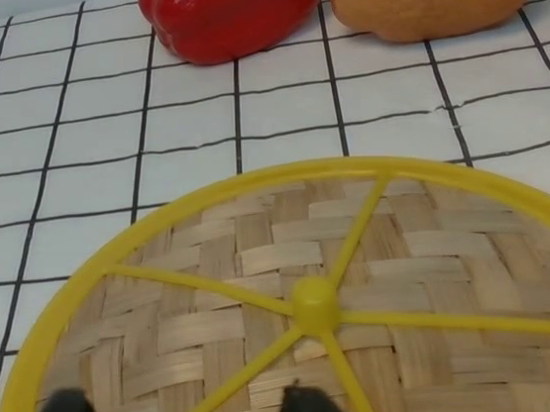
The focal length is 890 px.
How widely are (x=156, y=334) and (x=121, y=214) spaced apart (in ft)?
0.346

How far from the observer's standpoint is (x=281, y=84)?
0.442 meters

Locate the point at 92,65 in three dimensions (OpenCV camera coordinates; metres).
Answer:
(-0.100, -0.077, 0.487)

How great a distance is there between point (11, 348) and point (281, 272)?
0.368 feet

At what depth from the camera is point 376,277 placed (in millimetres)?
292

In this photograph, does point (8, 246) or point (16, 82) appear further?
point (16, 82)

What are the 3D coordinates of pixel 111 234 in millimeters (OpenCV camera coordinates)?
(-69, 12, 374)

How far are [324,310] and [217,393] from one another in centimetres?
4.0

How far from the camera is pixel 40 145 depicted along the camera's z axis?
1.426 feet

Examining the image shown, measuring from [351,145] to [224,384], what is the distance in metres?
0.161

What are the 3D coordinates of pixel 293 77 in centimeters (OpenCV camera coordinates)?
(0.9, -6.3, 44.5)

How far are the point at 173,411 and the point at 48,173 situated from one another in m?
0.186

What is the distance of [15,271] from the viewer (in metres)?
0.365

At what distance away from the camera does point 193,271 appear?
31.3 cm

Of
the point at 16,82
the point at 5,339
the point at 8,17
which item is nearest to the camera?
the point at 5,339

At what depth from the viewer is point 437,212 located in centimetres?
32.6

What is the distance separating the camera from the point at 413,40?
44.5 centimetres

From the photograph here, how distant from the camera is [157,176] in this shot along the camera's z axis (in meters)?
0.401

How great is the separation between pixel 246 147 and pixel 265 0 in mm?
86

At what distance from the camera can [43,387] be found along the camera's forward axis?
0.290 meters

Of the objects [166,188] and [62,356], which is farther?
[166,188]

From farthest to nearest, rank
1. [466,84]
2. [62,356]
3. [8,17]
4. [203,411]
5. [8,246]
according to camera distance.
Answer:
[8,17]
[466,84]
[8,246]
[62,356]
[203,411]

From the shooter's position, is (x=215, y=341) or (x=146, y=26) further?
(x=146, y=26)
